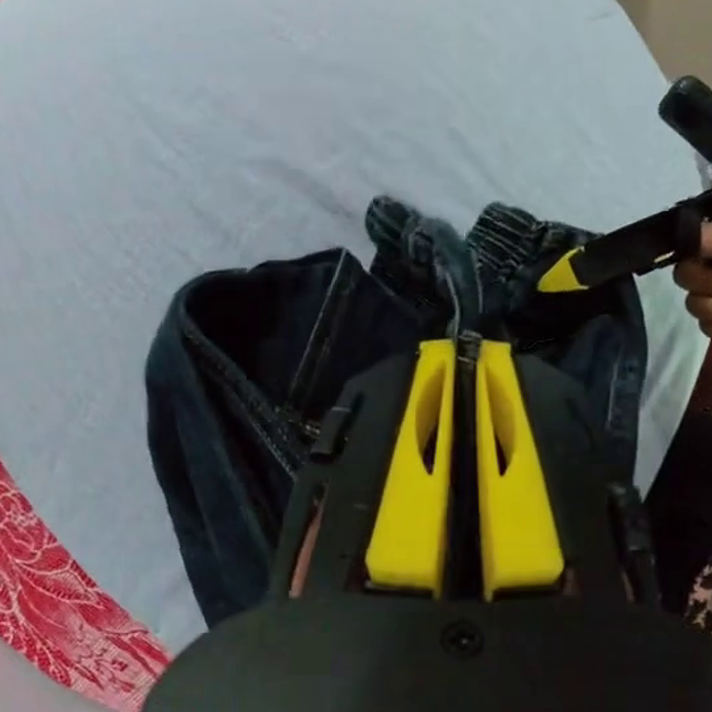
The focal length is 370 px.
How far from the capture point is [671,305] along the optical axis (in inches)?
10.51

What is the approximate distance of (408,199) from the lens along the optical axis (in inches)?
9.68

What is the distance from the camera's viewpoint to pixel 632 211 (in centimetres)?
27.8

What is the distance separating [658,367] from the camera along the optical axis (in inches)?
10.27
